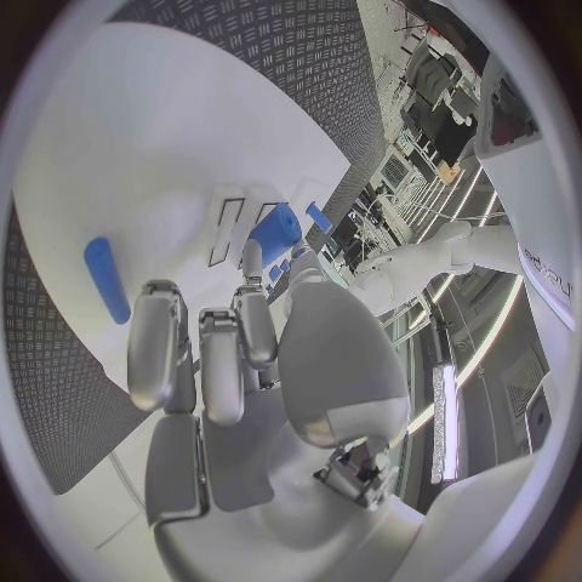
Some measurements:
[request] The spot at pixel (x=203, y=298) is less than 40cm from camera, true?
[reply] yes
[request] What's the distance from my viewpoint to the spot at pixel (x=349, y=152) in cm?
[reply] The spot at pixel (x=349, y=152) sits about 22.8cm away.
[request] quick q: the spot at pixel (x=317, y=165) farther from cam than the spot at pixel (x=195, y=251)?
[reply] yes
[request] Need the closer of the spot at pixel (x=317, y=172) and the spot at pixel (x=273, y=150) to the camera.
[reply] Going with the spot at pixel (x=273, y=150).
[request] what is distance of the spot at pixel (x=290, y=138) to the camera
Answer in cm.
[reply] About 11.8cm.
